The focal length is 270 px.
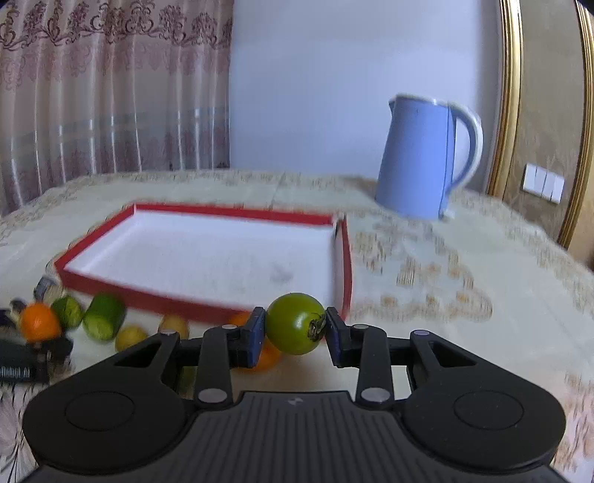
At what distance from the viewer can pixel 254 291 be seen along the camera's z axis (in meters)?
0.271

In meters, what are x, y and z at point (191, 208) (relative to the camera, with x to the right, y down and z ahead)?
(-0.146, -0.055, 0.374)

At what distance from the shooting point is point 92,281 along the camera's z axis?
212 mm

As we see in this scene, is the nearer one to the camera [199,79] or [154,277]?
[154,277]

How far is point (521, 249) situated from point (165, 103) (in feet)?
4.214

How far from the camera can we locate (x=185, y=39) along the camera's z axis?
93.7 centimetres

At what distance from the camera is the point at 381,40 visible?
81.7cm

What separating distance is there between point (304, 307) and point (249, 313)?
81 millimetres

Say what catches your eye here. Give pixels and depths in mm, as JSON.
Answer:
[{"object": "red tray", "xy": [111, 286], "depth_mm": 210}, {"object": "green tomato", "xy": [295, 322], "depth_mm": 125}]

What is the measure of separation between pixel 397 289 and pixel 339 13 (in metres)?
1.139

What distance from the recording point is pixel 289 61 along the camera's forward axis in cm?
101.9

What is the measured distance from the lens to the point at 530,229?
493 millimetres

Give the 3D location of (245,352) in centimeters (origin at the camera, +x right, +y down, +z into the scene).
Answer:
(-1.7, 3.6, 9.1)

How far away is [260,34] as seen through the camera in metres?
1.005

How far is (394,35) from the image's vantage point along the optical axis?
2.564 feet

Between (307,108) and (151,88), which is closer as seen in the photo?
(151,88)

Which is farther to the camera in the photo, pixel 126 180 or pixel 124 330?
pixel 126 180

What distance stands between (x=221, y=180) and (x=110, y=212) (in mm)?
261
